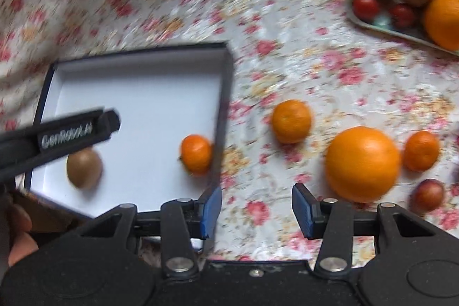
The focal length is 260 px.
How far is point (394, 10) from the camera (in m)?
0.267
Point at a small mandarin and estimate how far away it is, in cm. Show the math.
Pixel: (196, 154)
Opposite edges: (194, 175), (197, 134)
Apparent size = sqrt((197 - 194)^2 + (175 - 134)^2) = 41 px
Physical size ≈ 4.0 cm
Depth = focal length * physical size / apparent size = 260 * 4.0 / 41 = 25.4 cm
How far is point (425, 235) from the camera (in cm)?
6.6
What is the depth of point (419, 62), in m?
0.268
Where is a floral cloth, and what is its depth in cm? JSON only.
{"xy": [286, 63], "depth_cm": 29.7}
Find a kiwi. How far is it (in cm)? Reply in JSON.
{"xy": [84, 169], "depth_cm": 26.5}
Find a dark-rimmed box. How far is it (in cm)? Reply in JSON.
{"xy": [225, 77], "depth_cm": 26.1}
